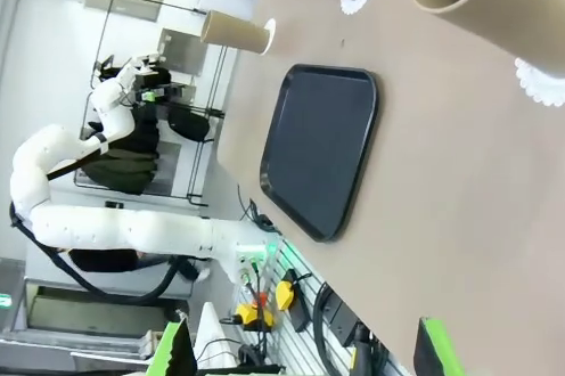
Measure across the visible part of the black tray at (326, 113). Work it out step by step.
Physical size ≈ 26.5 cm
Edge pixels: (296, 223), (337, 68)
Size in the image = √((337 - 296)² + (223 - 68)²) = 160 px
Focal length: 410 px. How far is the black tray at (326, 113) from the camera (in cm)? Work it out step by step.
Distance = focal length · physical size / size in the image = 410 · 26.5 / 160 = 67.9 cm
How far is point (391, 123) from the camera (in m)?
0.52
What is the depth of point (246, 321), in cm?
104.7
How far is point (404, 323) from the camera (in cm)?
45.1
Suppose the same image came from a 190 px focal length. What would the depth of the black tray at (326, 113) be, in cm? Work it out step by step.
Distance = focal length · physical size / size in the image = 190 · 26.5 / 160 = 31.5 cm
